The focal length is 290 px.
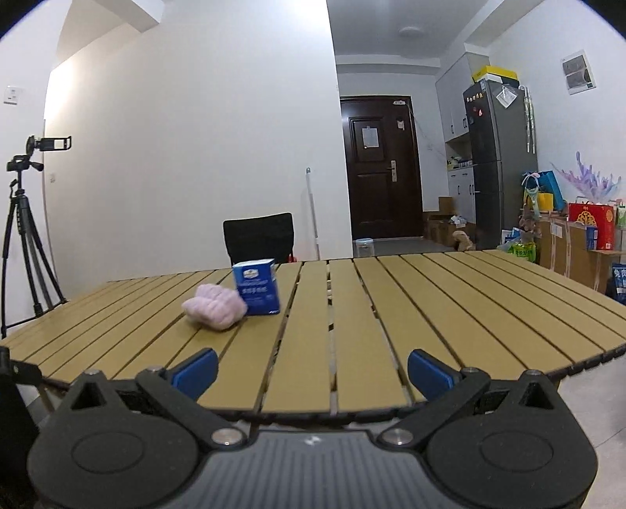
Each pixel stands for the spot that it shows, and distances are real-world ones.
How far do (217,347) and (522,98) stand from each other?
3282 mm

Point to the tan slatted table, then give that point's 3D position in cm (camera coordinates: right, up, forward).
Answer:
[430, 305], at (16.1, -3.1, 37.7)

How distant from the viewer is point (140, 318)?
0.430 m

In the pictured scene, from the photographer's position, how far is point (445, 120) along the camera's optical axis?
11.319 feet

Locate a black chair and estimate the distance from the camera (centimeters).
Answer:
(259, 239), 143.2 centimeters

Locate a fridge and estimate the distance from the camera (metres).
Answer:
(501, 165), 2.108 metres

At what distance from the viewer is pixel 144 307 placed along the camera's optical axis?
0.490m

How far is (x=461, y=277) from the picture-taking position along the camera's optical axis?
48.2cm

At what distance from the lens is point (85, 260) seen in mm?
1998

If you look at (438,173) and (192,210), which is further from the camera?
(438,173)

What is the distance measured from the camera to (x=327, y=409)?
0.206 metres

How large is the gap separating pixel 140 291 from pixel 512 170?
2927 millimetres

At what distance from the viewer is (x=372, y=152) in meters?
3.843

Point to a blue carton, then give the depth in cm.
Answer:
(256,288), 39.0 cm

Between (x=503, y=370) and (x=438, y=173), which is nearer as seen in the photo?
(x=503, y=370)

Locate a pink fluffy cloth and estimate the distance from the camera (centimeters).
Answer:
(216,305), 35.0 centimeters

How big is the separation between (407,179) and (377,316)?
4070 millimetres

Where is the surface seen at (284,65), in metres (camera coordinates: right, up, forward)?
(-0.202, 1.480, 1.568)

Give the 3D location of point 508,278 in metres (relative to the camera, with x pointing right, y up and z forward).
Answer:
(0.358, 0.008, 0.449)

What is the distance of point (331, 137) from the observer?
171.5 centimetres

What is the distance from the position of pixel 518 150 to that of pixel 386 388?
9.679 ft

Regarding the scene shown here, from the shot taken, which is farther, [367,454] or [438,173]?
[438,173]

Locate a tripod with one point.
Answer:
(24,235)
